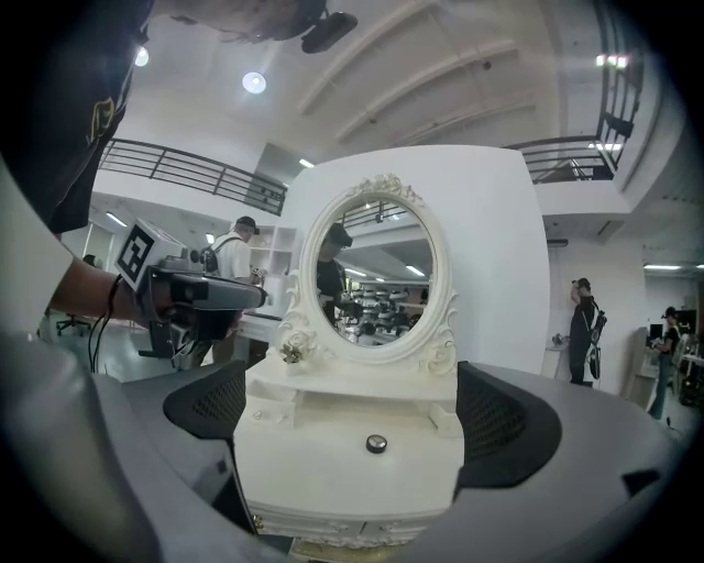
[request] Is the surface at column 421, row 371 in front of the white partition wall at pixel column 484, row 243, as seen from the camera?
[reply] Yes
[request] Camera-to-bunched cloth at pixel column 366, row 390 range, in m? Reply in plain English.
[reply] I can't find the bunched cloth in this picture.
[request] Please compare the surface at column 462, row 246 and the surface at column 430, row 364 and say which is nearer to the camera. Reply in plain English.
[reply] Checking the surface at column 462, row 246 against the surface at column 430, row 364, the one with less depth is the surface at column 430, row 364.
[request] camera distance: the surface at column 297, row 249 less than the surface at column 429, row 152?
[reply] No
